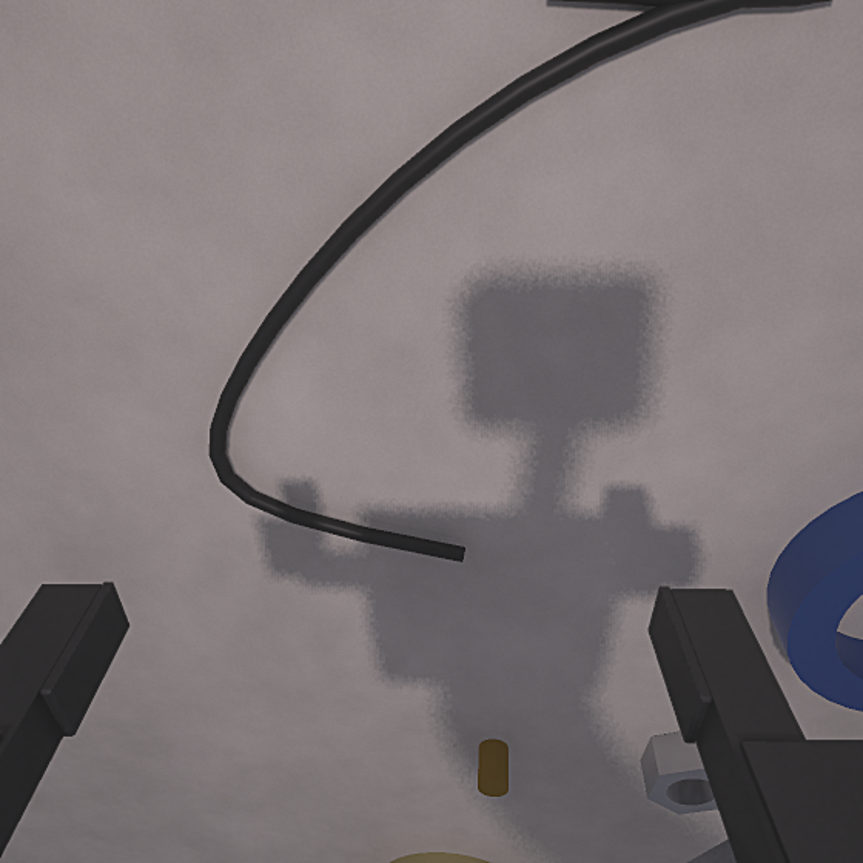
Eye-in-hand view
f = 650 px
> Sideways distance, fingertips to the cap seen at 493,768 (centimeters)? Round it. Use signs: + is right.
+4
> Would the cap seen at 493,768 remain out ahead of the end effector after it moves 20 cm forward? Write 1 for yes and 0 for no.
0
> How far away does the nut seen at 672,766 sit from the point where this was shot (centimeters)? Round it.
32
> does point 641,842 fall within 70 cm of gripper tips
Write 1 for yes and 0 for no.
1
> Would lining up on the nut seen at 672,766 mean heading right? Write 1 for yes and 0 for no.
1
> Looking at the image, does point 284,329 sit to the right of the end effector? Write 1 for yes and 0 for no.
0
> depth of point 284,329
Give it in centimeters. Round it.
22
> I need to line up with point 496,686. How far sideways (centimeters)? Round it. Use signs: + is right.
+4
